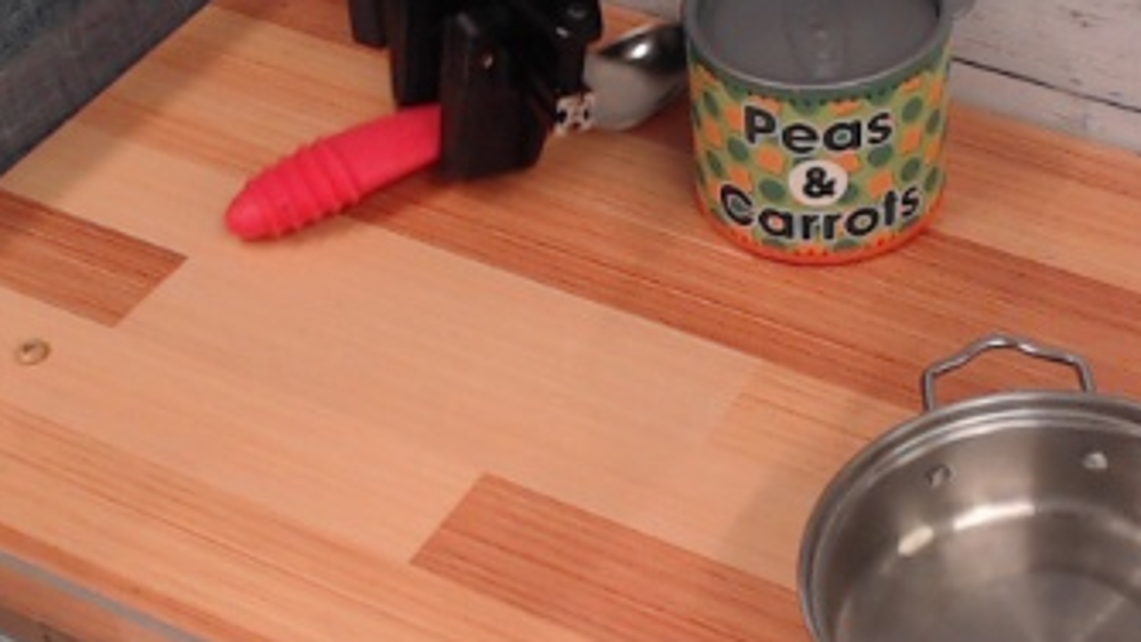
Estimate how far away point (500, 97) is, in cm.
51.0
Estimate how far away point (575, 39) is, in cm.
48.5
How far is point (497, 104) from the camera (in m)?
0.511
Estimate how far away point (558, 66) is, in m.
0.493
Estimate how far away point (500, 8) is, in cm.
50.3
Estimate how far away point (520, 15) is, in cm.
49.8
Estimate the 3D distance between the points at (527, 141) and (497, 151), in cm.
0.9
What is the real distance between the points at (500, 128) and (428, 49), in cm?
3.4
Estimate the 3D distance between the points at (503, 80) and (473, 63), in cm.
0.9
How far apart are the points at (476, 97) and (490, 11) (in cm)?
2.1
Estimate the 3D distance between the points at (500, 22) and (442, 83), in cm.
5.9
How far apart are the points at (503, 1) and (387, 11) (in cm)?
4.9
